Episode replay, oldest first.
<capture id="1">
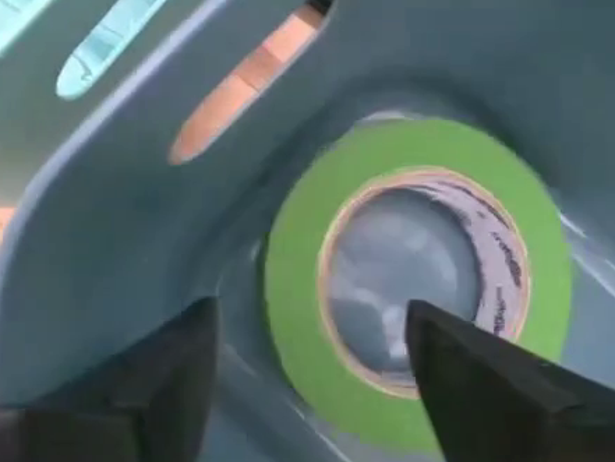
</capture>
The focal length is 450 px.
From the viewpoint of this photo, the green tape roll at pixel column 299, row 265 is 16.3 centimetres away.
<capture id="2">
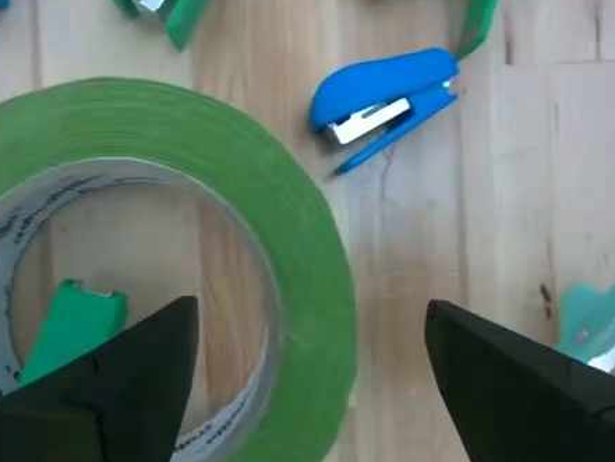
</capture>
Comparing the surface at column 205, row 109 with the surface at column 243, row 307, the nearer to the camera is the surface at column 205, row 109.
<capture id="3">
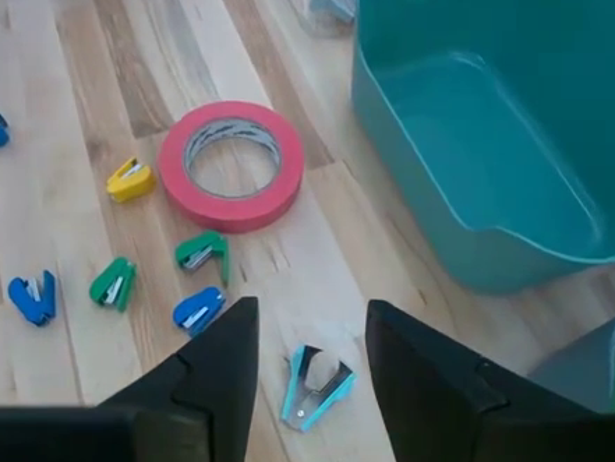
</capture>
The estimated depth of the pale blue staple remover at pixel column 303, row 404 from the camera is 31.7 centimetres.
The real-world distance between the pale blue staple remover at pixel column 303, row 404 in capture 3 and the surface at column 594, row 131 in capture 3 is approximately 32.6 centimetres.
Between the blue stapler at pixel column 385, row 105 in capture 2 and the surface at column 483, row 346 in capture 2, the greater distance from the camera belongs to the blue stapler at pixel column 385, row 105 in capture 2.
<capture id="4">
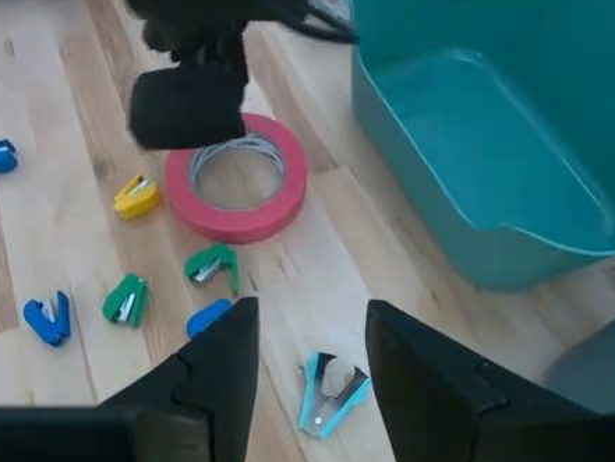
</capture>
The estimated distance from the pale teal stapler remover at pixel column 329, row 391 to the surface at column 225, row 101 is 21.0 centimetres.
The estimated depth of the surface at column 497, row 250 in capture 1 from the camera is 18.8 centimetres.
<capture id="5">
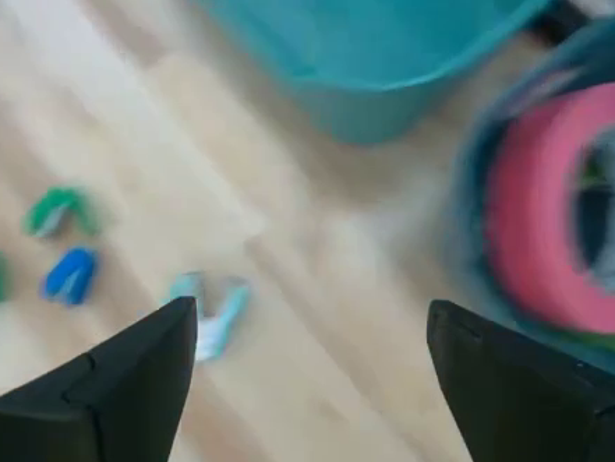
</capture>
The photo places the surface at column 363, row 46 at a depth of 32.4 centimetres.
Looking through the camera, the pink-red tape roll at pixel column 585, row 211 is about 27.0 centimetres away.
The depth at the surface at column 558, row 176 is 20.8 centimetres.
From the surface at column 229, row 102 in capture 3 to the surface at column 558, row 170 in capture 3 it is 30.1 centimetres.
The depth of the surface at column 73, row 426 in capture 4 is 3.3 centimetres.
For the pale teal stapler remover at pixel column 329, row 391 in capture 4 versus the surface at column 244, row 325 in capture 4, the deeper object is the pale teal stapler remover at pixel column 329, row 391 in capture 4.
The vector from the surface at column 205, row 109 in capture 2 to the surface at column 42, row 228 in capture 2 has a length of 6.2 centimetres.
